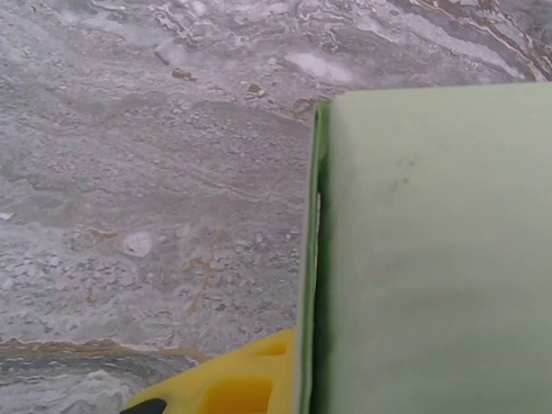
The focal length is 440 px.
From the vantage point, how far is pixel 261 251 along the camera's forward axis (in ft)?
0.551

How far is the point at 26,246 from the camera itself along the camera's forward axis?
0.552ft

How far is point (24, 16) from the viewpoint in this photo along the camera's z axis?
0.717 feet

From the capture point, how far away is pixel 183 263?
0.543 ft

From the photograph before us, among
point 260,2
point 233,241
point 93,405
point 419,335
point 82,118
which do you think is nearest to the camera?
point 419,335

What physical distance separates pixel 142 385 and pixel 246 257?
5.4 cm

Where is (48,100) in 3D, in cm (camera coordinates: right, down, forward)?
(-9.9, -4.6, 19.7)

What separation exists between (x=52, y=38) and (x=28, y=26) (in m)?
0.015

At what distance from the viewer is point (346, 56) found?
0.691 ft

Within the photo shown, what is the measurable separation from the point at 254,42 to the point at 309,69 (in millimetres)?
31

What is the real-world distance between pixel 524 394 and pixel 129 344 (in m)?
0.127

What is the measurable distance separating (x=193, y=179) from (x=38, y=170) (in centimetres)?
6.2

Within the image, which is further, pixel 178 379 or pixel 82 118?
pixel 82 118

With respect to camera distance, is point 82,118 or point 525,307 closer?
point 525,307

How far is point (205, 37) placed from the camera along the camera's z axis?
0.214 meters

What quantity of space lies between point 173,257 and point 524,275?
4.92 inches

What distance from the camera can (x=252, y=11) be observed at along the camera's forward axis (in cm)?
22.3

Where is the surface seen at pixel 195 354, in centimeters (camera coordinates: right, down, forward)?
(-2.7, 4.9, 15.2)

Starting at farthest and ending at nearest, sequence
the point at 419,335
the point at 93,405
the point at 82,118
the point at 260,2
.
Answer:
1. the point at 260,2
2. the point at 82,118
3. the point at 93,405
4. the point at 419,335

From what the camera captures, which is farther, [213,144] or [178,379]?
[213,144]

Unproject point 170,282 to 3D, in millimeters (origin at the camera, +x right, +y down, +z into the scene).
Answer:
(-38, 27, 163)

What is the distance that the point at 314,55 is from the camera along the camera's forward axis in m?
0.211

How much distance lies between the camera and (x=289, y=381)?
6.8cm
